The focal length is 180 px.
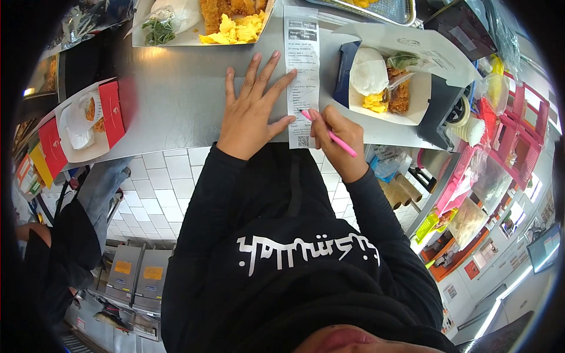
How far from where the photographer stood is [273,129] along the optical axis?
10.83 inches

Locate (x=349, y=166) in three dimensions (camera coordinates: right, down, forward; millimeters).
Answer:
(90, -23, 261)

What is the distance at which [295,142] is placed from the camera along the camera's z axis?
0.33 m

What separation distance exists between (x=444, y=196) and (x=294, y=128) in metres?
0.83

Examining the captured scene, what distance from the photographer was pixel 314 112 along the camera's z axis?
0.756 ft

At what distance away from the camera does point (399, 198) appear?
49.86 inches

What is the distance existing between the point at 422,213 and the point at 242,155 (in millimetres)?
983

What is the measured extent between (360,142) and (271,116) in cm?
15.1

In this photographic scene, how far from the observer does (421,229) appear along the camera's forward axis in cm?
75.8

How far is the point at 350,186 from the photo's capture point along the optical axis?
30.7 centimetres

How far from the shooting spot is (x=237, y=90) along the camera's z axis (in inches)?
9.94

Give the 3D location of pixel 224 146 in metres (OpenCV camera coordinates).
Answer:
(-0.090, -0.049, 0.238)

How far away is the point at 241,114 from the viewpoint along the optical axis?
24.2 centimetres

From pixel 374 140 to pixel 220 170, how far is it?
0.32 metres

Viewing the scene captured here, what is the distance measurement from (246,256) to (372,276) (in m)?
0.17

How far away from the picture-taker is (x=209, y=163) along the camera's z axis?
0.826 ft

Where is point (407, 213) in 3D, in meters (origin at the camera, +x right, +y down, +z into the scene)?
(1.836, 0.491, 2.361)
